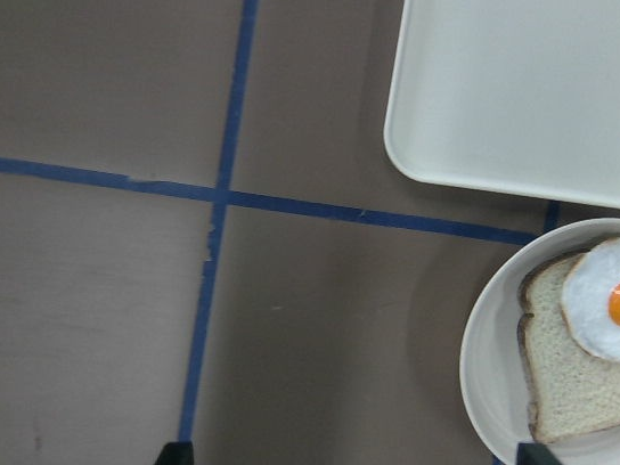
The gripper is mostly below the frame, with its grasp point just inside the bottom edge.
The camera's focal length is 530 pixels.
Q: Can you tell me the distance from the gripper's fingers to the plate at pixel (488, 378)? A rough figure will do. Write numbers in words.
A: two hundred sixty-three millimetres
